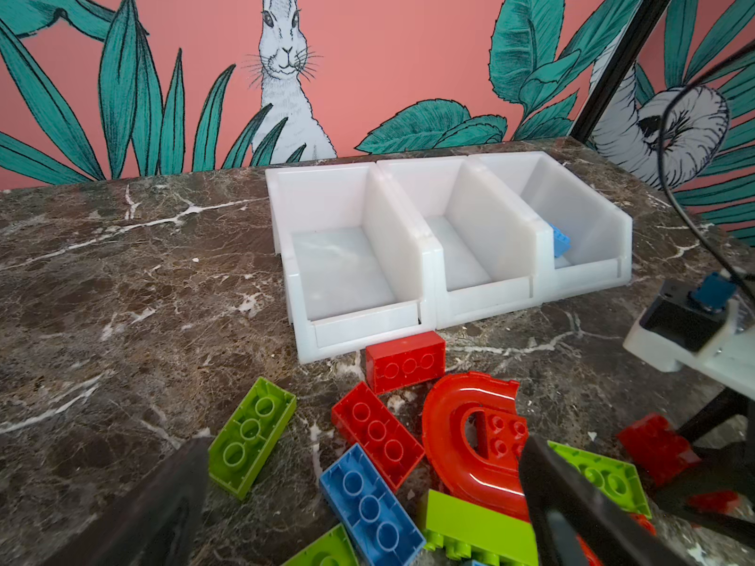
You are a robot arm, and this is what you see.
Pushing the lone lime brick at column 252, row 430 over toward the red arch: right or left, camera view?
right
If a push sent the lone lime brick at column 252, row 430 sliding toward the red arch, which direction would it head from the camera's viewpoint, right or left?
right
